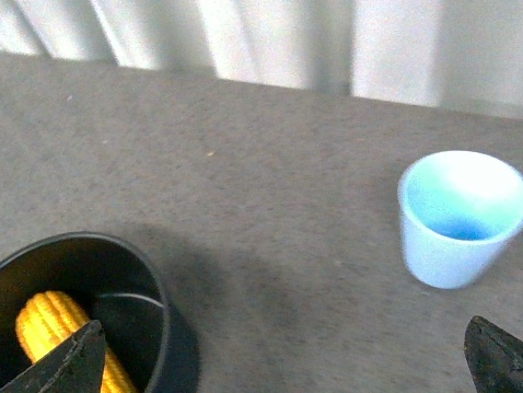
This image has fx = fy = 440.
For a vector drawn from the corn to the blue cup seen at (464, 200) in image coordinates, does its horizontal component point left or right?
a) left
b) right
b)
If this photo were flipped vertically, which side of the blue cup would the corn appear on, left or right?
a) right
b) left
b)
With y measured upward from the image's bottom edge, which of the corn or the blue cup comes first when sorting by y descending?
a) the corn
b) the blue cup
b)
